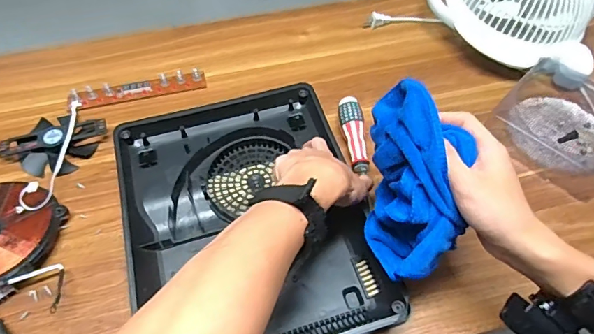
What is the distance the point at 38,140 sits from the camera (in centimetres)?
62.5

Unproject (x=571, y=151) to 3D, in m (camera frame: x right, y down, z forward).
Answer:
(0.389, -0.022, 0.636)

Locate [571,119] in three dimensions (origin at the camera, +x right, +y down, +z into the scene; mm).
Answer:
(413, -71, 676)

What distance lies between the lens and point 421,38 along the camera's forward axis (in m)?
0.766

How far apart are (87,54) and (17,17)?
202.5 cm

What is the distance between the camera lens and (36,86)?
72.4 cm

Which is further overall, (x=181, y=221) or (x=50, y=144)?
(x=50, y=144)

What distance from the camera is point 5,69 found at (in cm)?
75.5

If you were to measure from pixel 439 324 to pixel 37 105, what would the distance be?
65.7cm

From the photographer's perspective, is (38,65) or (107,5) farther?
(107,5)

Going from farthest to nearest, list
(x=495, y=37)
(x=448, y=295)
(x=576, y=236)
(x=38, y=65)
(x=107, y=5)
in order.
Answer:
1. (x=107, y=5)
2. (x=38, y=65)
3. (x=495, y=37)
4. (x=576, y=236)
5. (x=448, y=295)

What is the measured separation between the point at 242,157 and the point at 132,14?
205.6 cm

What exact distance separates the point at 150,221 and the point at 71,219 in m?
0.113

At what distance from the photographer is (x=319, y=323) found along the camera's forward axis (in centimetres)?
49.1

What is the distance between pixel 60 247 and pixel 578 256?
55.3cm

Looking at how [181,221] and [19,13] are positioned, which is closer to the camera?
[181,221]

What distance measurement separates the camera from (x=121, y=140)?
0.595 m

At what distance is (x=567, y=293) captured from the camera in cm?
37.3

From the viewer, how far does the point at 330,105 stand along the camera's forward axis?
2.244ft

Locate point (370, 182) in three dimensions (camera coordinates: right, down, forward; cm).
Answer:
(8.2, 1.8, 50.4)

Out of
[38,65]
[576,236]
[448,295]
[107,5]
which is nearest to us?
[448,295]

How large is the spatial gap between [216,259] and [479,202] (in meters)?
0.229

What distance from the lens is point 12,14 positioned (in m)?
2.366
